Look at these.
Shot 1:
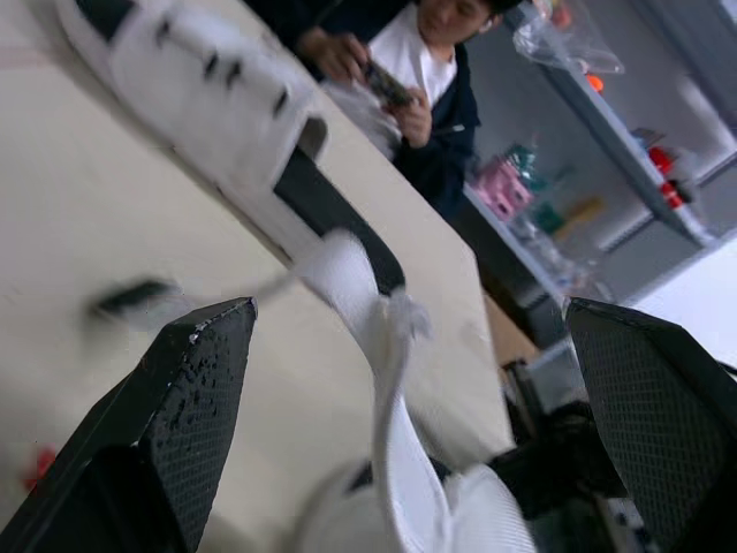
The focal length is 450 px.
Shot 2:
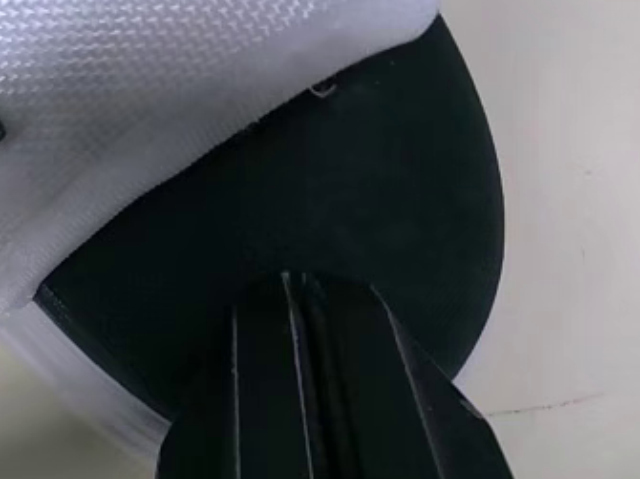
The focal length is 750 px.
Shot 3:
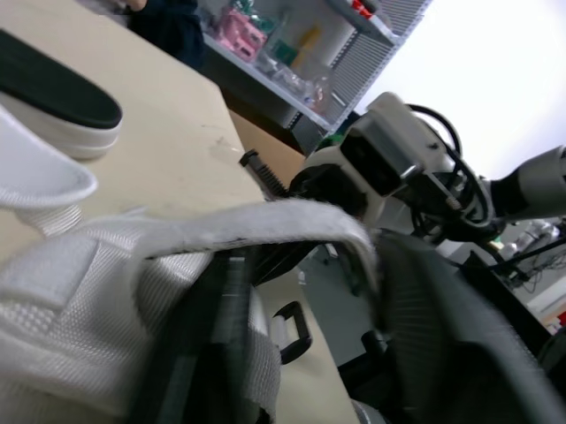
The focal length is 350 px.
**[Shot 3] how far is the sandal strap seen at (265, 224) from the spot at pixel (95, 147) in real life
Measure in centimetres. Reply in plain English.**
About 20.6 centimeters, straight-line.

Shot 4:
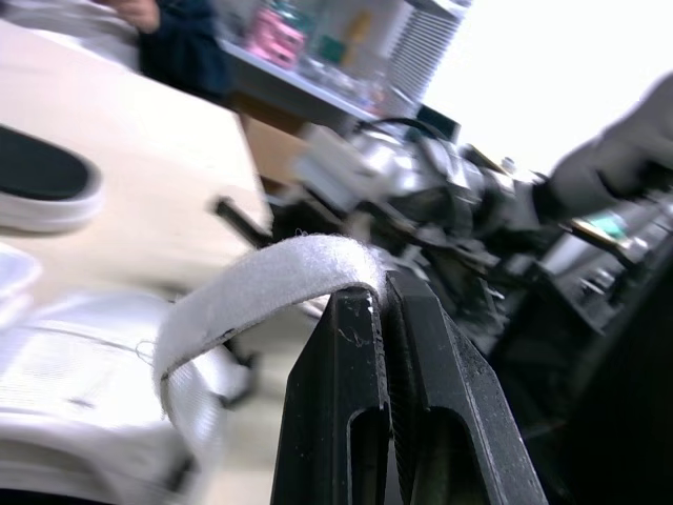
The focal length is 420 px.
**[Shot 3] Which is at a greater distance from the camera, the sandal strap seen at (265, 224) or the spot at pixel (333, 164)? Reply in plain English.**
The spot at pixel (333, 164) sits farther back.

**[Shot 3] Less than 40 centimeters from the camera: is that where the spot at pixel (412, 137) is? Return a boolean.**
True

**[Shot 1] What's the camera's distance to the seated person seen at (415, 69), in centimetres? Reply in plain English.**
About 104.8 centimeters.

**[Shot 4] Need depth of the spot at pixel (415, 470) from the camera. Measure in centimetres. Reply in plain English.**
Close to 6.2 centimeters.

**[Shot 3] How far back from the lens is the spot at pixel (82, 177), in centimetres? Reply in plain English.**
The camera is 13.3 centimeters from the spot at pixel (82, 177).

